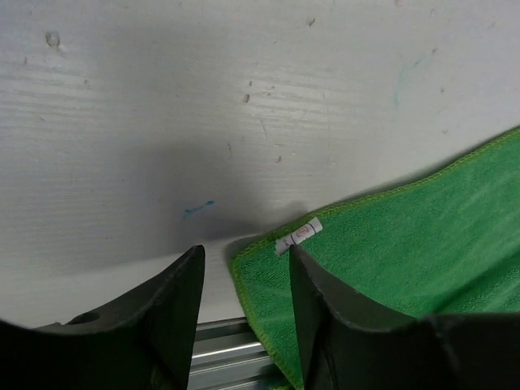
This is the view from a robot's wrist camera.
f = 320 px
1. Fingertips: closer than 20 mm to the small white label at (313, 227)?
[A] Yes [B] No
B
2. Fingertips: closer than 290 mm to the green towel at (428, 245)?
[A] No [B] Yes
B
